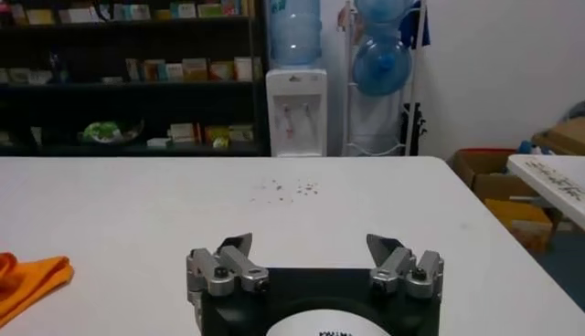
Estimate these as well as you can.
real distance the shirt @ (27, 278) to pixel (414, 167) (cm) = 63
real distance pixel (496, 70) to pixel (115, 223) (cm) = 199
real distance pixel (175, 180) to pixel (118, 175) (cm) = 14
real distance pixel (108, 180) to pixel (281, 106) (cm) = 99
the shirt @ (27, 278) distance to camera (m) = 0.36
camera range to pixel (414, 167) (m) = 0.61
